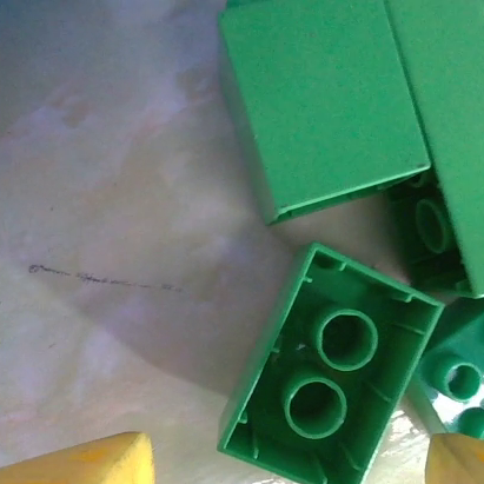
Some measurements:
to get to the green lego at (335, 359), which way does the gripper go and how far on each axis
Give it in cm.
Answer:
1.0 right, 1.0 up, 1.0 forward
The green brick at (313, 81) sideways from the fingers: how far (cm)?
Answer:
0.4 right
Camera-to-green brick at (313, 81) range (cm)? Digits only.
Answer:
8.6
